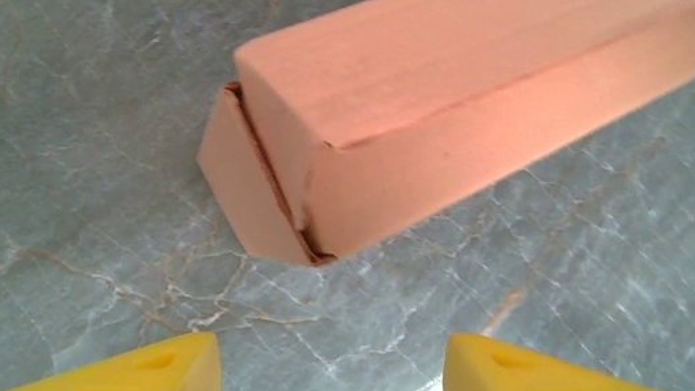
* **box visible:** yes
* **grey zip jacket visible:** no
